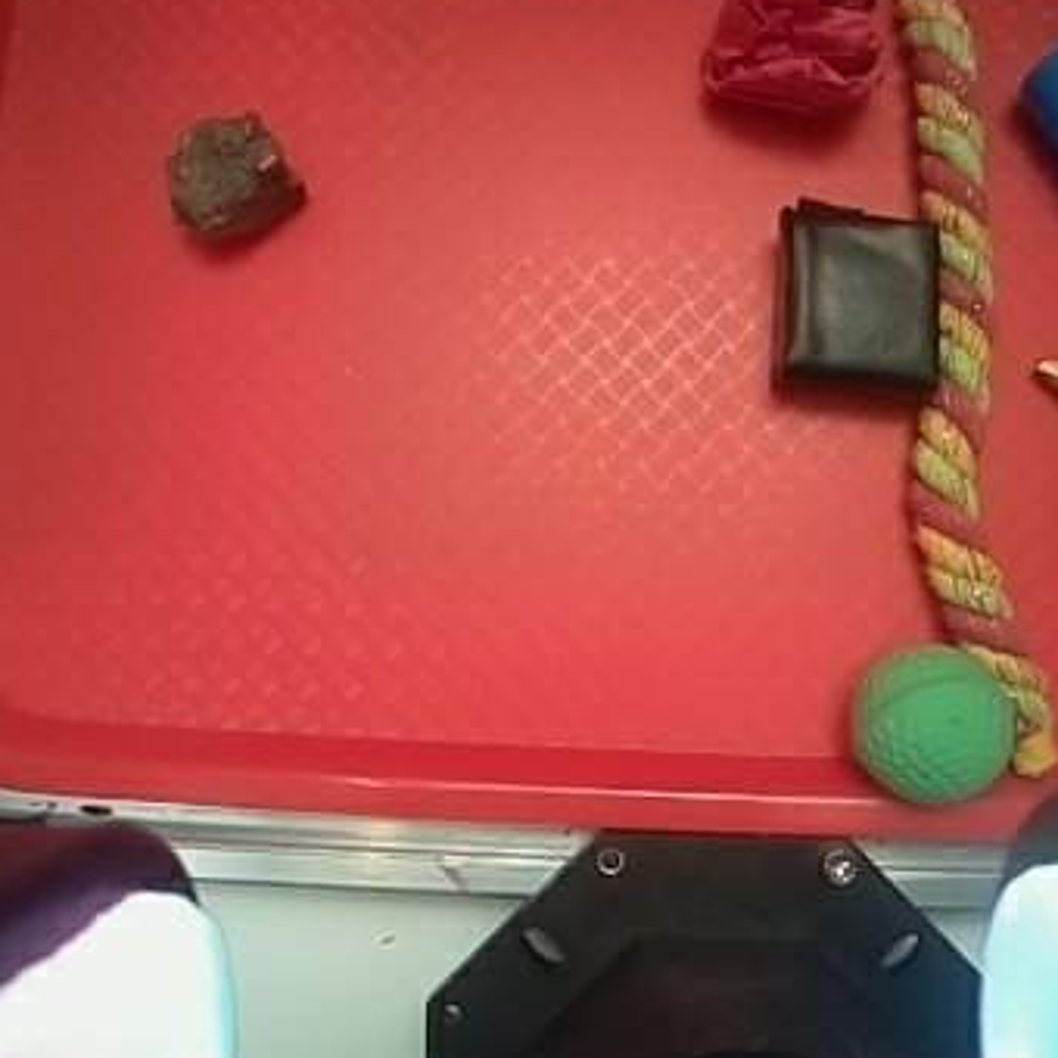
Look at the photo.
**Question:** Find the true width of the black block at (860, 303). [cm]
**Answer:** Around 4.2 cm across.

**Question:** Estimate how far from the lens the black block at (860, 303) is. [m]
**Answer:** Around 0.276 m.

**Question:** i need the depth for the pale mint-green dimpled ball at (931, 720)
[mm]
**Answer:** Looks like 262 mm.

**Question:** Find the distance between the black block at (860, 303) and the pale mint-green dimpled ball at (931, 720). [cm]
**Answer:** That's roughly 11.2 cm.

